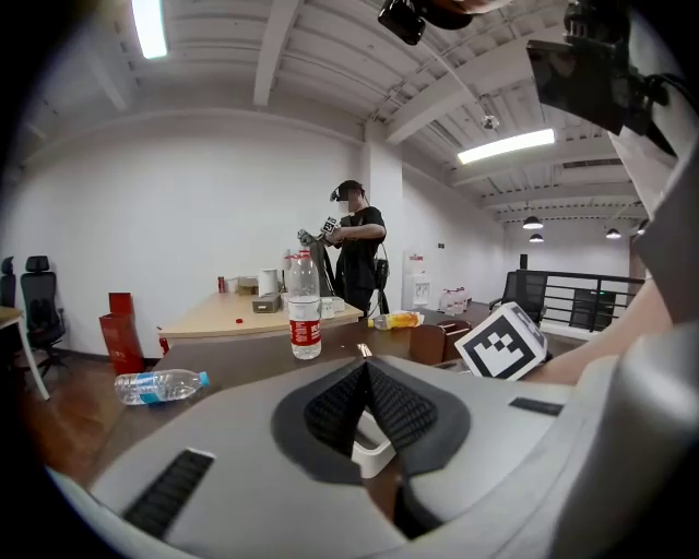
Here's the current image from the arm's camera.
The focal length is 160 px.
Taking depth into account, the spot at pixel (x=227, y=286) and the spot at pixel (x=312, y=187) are 4 ft apart.
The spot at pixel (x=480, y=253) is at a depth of 12 ft.
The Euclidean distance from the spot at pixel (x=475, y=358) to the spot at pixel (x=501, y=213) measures 20 ft.
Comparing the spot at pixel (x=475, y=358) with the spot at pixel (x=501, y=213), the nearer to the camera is the spot at pixel (x=475, y=358).
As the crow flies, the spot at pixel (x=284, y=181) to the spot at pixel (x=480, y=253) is 15 ft.
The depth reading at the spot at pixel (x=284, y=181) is 5 ft.
